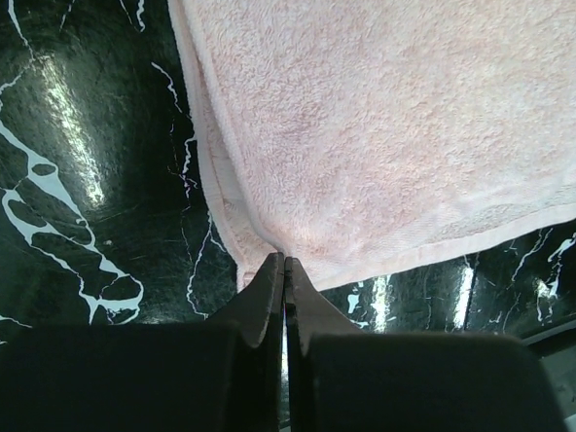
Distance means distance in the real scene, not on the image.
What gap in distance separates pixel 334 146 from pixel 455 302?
0.153 m

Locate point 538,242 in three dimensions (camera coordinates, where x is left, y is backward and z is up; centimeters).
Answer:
(-16.7, -24.9, -1.8)

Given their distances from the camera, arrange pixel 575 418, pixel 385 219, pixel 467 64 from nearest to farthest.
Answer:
pixel 467 64, pixel 385 219, pixel 575 418

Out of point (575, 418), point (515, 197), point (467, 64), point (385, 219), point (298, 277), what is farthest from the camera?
point (575, 418)

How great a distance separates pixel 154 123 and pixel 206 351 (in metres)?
0.128

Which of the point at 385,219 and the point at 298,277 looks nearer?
the point at 298,277

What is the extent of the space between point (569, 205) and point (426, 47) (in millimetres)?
156

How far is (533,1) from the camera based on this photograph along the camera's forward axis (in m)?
0.160

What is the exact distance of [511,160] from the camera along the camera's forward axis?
0.194 m

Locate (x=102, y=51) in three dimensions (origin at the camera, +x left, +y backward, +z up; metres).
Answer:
(0.063, -0.128, 0.056)

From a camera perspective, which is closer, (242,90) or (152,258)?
(242,90)

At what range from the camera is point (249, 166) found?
6.27 inches

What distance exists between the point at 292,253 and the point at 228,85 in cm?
8.3

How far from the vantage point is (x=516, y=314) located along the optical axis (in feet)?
0.920

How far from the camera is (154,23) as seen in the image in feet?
0.423

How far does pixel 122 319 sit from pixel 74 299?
0.077 ft

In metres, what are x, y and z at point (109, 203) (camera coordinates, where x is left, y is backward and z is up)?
(0.072, -0.152, 0.005)

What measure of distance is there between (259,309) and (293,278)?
1.04 inches

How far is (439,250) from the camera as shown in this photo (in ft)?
0.714

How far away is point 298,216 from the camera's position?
17.6cm

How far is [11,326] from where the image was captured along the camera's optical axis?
0.164m

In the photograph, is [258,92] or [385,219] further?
[385,219]

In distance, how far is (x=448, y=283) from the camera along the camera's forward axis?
0.239m
